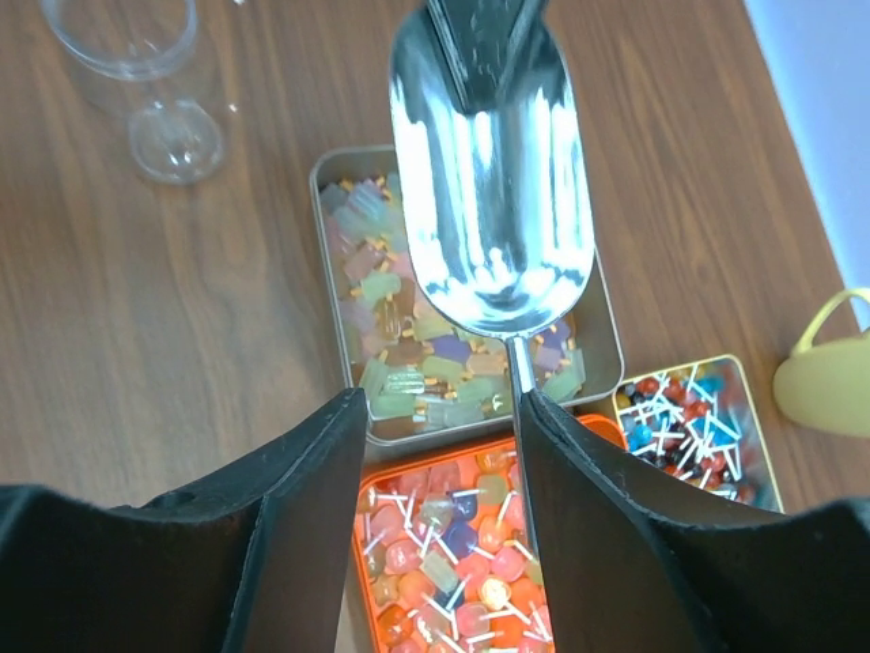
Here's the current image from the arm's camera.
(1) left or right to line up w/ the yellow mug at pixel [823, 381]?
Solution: The yellow mug at pixel [823, 381]? right.
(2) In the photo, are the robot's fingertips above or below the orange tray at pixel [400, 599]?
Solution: In the photo, the robot's fingertips are above the orange tray at pixel [400, 599].
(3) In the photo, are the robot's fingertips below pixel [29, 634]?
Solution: No.
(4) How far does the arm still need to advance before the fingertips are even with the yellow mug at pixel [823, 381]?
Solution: Around 15.6 cm to go.
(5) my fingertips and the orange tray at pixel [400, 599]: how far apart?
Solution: 24.8 cm, roughly.
